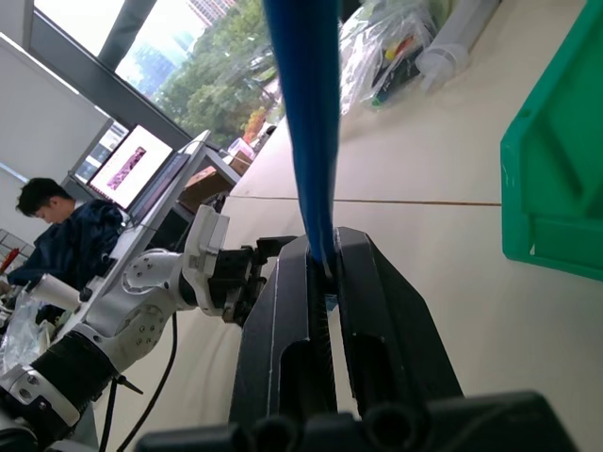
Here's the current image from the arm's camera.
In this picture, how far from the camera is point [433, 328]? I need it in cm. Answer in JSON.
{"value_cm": 6.6}

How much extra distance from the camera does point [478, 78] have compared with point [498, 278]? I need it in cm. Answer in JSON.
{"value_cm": 16.8}

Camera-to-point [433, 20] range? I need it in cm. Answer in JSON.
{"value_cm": 50.4}

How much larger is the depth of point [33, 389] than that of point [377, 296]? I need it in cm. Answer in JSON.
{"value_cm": 21.5}

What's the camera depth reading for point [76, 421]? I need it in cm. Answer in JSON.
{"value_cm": 29.4}

